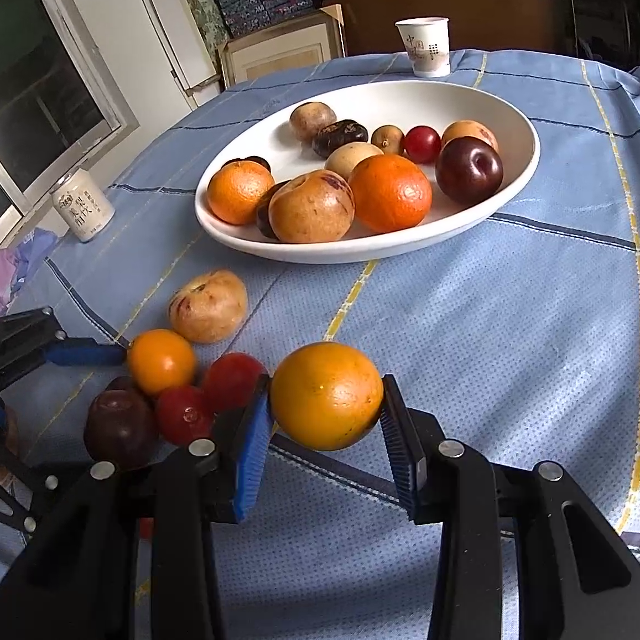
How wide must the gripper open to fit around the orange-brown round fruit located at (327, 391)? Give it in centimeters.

Roughly 3.6 cm.

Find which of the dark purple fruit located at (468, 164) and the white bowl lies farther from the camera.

The white bowl.

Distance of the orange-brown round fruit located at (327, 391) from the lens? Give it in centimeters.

Roughly 9.8 cm.

